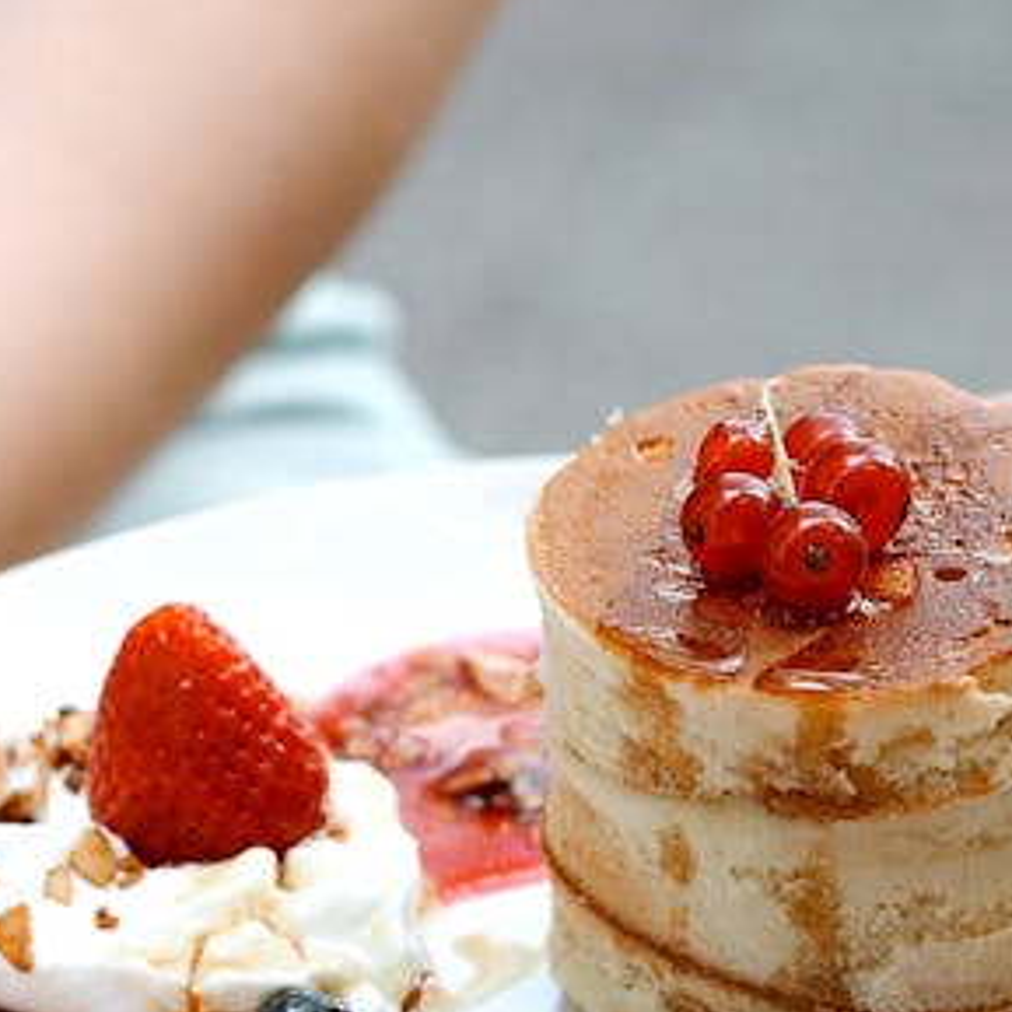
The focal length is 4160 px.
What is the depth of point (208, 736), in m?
0.765
